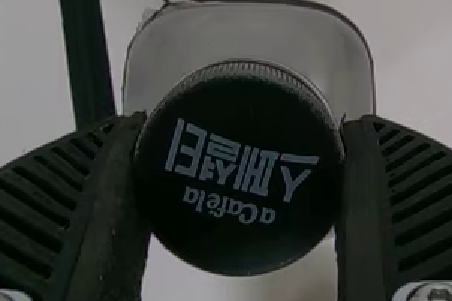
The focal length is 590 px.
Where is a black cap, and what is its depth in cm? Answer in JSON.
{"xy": [234, 201], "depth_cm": 10.6}
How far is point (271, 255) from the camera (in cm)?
10.8
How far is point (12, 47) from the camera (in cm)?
27.8
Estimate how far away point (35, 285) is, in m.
0.074
